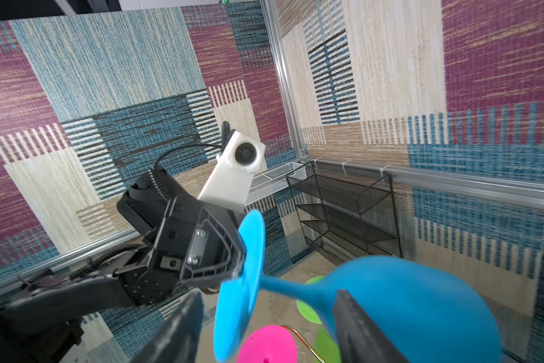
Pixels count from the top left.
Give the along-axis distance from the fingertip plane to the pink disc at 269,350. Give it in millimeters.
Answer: About 83 mm.
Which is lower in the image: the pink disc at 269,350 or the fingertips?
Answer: The pink disc at 269,350.
